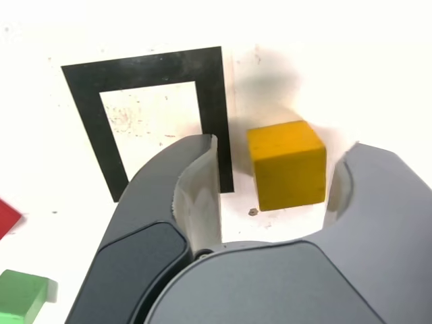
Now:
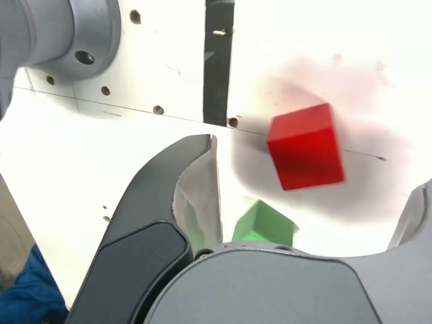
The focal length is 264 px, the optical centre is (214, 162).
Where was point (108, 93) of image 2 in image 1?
out of view
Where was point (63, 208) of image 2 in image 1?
out of view
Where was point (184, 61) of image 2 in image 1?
out of view
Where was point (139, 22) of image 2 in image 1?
out of view
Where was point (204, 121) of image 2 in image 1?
out of view
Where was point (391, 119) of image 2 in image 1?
[33, 183]
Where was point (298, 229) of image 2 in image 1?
[56, 281]
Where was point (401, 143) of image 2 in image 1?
[56, 197]
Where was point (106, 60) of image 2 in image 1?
out of view
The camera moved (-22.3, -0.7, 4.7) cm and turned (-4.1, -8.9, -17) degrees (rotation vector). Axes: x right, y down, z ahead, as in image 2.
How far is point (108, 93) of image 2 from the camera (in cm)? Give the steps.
Same point in image 1: out of view, so can't triangulate
Estimated depth ≈ 22.9 cm
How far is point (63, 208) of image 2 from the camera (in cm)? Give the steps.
Same point in image 1: out of view, so can't triangulate
Estimated depth ≈ 35.1 cm
